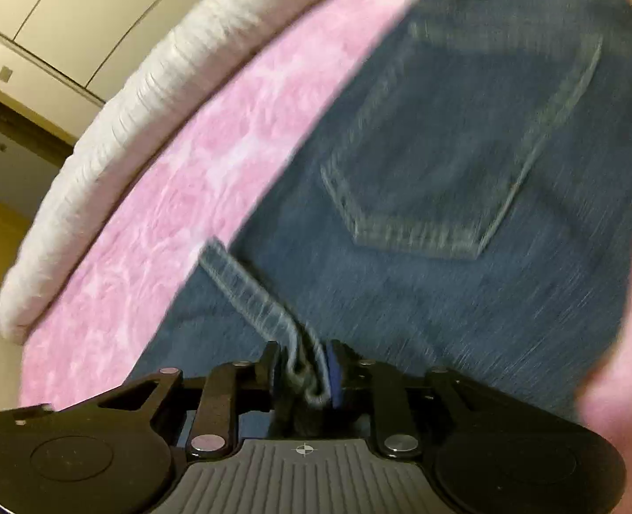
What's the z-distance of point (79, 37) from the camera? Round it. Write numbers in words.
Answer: one hundred nine centimetres
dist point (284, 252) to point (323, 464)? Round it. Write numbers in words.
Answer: fourteen centimetres
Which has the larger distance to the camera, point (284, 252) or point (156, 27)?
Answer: point (156, 27)
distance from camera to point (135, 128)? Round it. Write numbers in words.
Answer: forty-two centimetres
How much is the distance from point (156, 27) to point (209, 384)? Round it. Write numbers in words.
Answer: one hundred eighty-six centimetres
